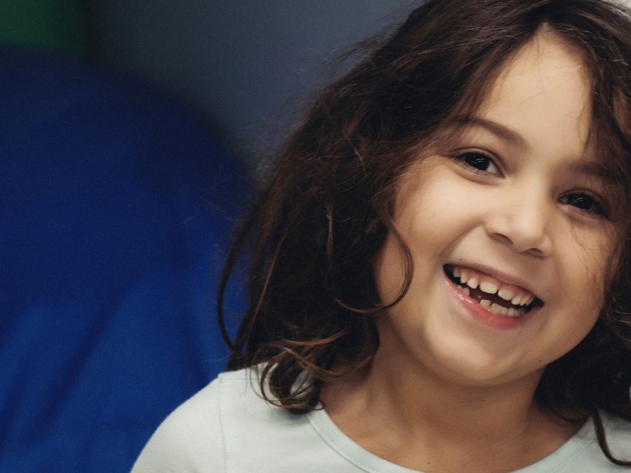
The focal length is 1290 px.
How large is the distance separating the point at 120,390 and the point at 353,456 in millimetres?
859

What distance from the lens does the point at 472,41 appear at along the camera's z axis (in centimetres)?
73

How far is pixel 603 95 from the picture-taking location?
0.71 metres

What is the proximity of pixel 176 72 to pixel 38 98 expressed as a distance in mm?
493

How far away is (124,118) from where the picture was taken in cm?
207

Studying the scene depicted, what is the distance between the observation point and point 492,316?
71cm

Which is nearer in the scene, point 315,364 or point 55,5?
point 315,364

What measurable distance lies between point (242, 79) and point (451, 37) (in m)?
1.48

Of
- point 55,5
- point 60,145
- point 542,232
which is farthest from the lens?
point 55,5

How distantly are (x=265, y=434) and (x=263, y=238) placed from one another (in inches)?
5.4

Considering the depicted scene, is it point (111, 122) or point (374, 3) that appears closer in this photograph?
point (374, 3)

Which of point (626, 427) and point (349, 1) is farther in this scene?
point (349, 1)

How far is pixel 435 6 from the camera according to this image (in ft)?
2.55

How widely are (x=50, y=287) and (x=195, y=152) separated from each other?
46 cm

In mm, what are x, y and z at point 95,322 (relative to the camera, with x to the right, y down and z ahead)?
(-283, 110, 1647)

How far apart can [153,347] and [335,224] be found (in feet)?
2.87

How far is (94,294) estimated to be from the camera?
5.49ft

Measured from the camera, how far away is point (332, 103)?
2.67 feet

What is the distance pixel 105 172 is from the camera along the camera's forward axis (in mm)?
1907

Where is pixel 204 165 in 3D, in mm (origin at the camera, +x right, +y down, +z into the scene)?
(-175, -112, 2039)

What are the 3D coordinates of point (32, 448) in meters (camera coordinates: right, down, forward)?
(-0.34, 0.26, 1.54)

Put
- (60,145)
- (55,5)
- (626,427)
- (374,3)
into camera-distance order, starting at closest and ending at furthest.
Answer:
1. (626,427)
2. (374,3)
3. (60,145)
4. (55,5)

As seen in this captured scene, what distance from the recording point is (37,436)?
1.55 metres
